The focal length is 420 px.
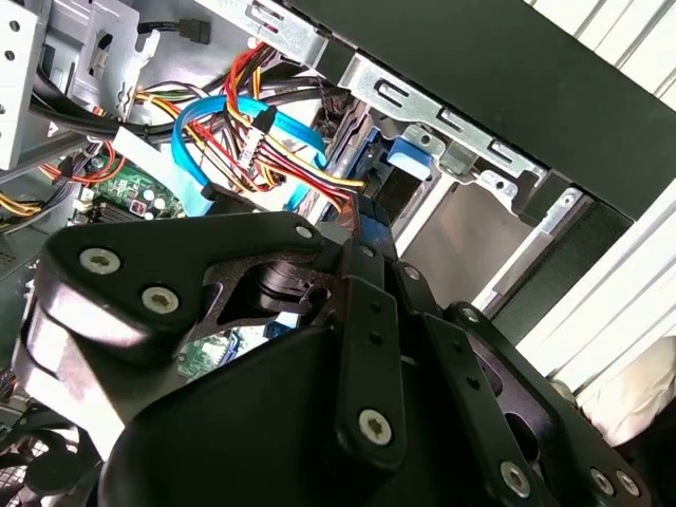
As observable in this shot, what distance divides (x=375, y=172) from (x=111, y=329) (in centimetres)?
12.4

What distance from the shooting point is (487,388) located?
0.09m

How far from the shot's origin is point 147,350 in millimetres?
67

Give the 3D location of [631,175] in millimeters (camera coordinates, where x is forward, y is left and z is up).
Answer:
(148, -105, 27)

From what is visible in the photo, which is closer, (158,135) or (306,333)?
(306,333)

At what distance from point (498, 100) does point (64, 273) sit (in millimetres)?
132

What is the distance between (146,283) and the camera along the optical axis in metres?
0.07

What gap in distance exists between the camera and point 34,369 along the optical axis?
7.5cm

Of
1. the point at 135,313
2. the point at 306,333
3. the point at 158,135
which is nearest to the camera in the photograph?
the point at 135,313

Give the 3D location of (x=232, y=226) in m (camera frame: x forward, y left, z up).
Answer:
(0.098, 0.024, 0.006)

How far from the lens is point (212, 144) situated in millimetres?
240

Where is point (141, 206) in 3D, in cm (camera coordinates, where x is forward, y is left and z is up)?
(31.7, 14.9, 3.4)

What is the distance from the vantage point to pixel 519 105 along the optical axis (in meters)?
0.14

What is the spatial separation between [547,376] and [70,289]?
452 mm

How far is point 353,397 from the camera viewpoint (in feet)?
0.22

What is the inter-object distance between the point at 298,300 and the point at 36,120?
20.8 centimetres

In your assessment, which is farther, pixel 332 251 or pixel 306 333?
pixel 332 251

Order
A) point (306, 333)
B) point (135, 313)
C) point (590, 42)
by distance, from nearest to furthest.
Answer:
point (135, 313)
point (306, 333)
point (590, 42)

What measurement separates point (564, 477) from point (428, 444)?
3.1 cm

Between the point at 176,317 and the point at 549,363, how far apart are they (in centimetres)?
43.0

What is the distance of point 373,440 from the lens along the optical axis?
62mm

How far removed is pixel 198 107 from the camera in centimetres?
16.2

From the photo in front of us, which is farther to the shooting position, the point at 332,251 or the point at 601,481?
the point at 332,251
